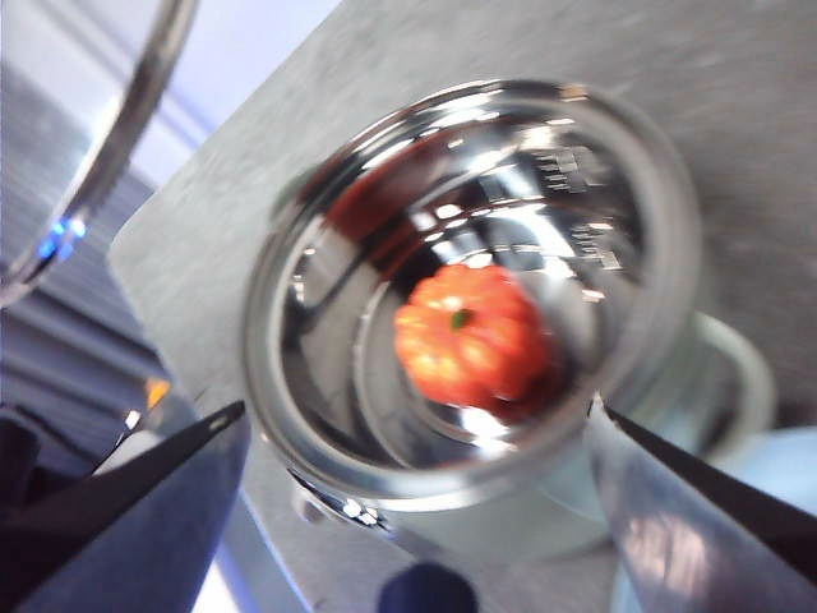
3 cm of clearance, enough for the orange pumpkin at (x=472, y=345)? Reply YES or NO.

NO.

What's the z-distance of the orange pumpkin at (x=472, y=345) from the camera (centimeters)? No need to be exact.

29 cm.

